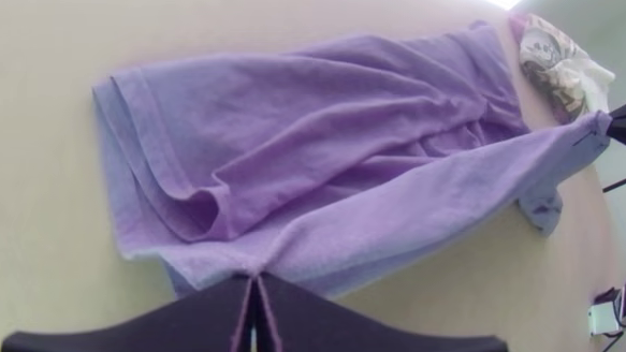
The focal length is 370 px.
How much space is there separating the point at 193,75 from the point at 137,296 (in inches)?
6.63

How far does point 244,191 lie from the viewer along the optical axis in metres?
0.256

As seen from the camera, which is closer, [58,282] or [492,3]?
[58,282]

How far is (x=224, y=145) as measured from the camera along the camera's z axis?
26.2 cm

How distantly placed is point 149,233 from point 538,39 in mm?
775

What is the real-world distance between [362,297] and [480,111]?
0.960ft

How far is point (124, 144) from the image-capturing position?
0.236 metres

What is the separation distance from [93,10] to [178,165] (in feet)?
0.581

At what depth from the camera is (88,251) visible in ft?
0.671

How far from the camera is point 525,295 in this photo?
39.9 centimetres

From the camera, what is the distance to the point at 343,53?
1.166ft

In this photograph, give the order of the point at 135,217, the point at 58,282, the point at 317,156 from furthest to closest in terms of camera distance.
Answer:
the point at 317,156, the point at 135,217, the point at 58,282

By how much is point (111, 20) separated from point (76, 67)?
0.059 meters

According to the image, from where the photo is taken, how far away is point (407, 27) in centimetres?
47.0

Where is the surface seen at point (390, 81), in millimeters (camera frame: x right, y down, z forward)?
(82, -97, 369)

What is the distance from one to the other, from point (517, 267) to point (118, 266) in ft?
1.423

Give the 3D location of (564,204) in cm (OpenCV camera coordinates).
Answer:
(44.1, 4.4, 53.5)

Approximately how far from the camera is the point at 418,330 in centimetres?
30.4

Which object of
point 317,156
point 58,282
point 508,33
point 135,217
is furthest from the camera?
point 508,33

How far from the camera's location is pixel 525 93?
596 mm

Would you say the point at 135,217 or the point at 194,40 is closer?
the point at 135,217

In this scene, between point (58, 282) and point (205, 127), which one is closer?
point (58, 282)

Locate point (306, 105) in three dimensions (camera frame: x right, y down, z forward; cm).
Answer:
(-0.5, -6.0, 31.5)
